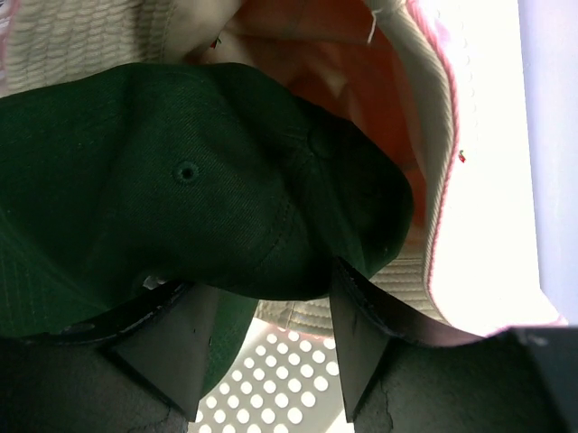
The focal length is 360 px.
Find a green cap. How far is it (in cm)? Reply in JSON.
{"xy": [190, 173], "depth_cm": 10.8}
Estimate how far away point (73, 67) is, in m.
0.13
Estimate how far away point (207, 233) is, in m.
0.11
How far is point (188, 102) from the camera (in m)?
0.11
